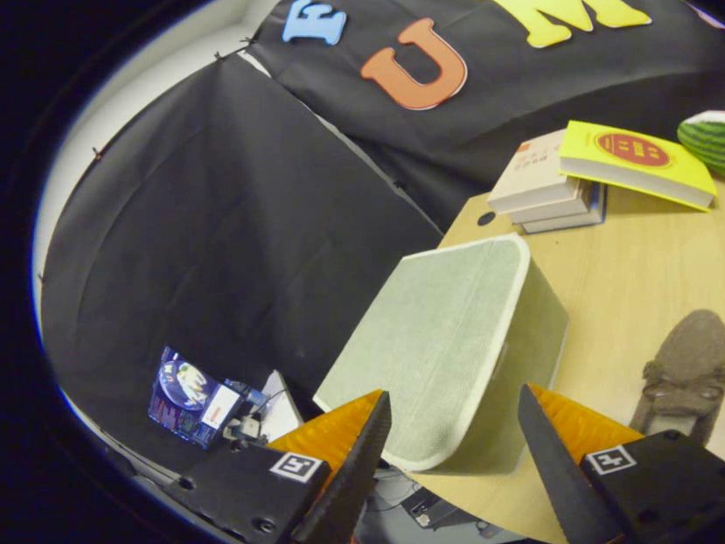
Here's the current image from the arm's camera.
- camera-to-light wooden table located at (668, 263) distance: 0.20m
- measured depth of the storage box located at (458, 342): 0.20m
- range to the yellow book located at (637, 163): 0.23m
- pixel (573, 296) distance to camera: 0.32m
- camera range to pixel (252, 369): 1.04m
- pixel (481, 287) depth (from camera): 0.23m
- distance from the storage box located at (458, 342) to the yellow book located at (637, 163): 0.39m
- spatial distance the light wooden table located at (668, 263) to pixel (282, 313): 1.09m
